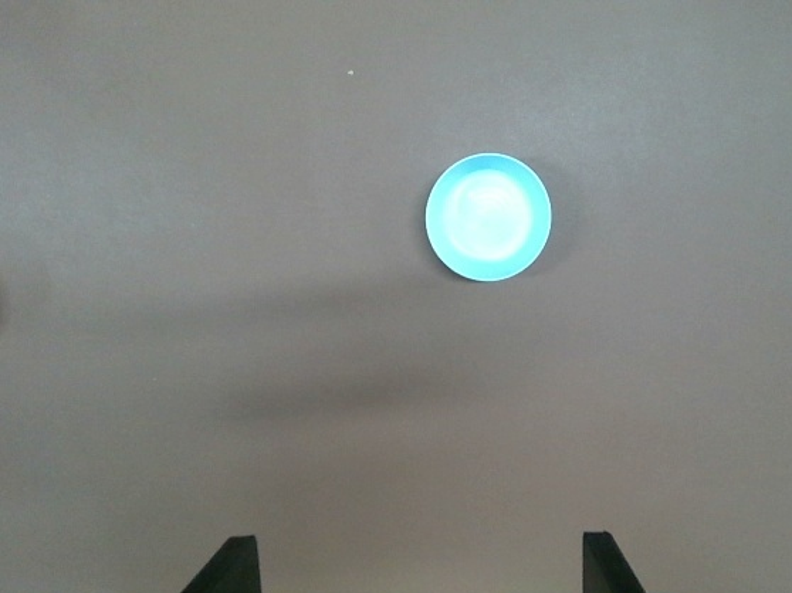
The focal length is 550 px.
* **the sky blue bowl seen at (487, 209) offset from fingertips:** right 4.5 cm; up 14.8 cm; forward 41.4 cm
